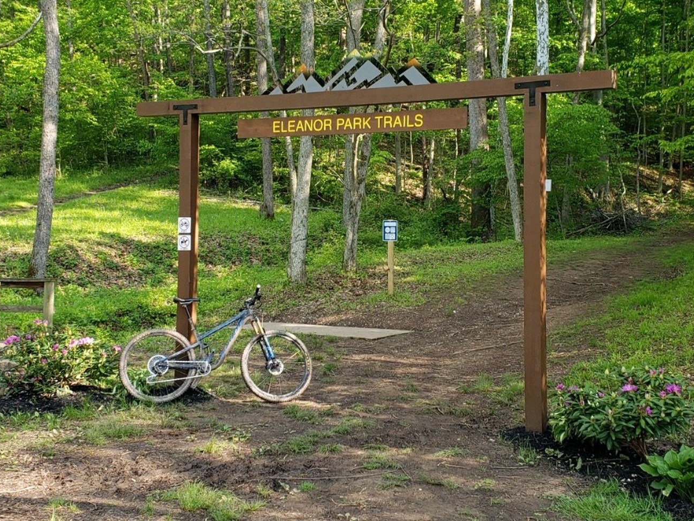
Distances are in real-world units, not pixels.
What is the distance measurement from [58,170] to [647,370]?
85.2 ft

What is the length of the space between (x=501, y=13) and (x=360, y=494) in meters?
23.4

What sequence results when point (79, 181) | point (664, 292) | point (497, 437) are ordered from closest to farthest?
point (497, 437) < point (664, 292) < point (79, 181)

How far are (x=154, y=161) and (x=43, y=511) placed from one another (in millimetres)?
26479

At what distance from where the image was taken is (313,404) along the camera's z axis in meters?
6.06

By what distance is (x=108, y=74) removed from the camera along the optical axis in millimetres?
25559

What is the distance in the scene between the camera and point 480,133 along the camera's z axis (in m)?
19.9

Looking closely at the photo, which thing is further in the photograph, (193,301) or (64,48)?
(64,48)

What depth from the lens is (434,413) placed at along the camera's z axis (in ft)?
19.1

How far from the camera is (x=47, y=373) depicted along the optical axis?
5.92m

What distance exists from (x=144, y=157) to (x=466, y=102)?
14.9 m

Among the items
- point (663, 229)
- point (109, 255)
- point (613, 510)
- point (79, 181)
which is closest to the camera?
point (613, 510)

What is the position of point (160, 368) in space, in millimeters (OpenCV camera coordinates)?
(-1687, 973, 5947)

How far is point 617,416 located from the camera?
4.41 metres

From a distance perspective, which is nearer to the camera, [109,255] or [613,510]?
[613,510]

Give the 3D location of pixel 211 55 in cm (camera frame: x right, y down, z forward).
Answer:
(-534, -811, 2595)

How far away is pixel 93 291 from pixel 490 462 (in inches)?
436

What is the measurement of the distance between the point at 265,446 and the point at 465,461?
144 centimetres

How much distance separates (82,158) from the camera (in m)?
28.7

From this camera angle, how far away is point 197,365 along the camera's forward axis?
6.04 metres

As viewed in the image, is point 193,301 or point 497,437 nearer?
point 497,437

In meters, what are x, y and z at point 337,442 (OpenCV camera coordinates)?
(-0.07, 1.37, 4.89)

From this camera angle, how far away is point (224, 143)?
25239 mm
